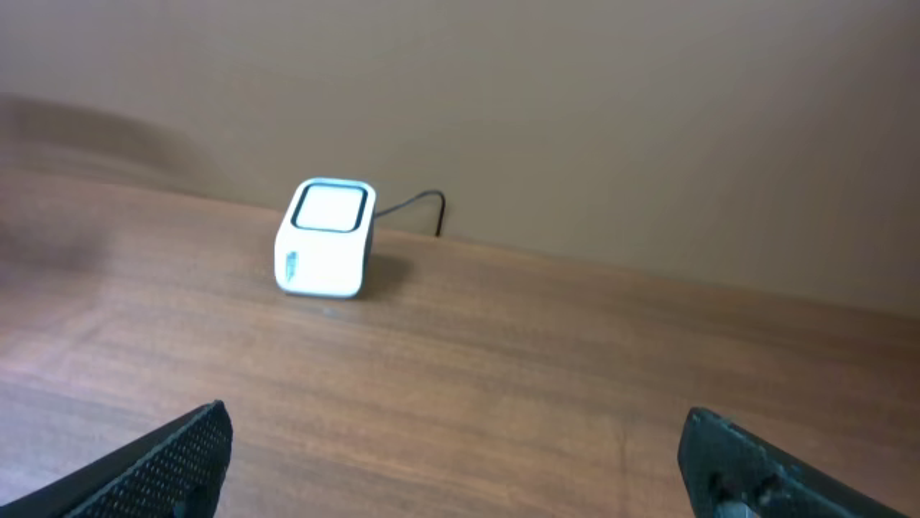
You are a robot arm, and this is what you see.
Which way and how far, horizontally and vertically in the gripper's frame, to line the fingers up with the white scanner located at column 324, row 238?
left: 5.3 in, down: 4.1 in

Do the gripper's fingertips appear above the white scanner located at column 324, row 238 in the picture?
no

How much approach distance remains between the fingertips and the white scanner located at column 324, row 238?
14.2 in

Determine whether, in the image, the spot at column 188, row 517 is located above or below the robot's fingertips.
below

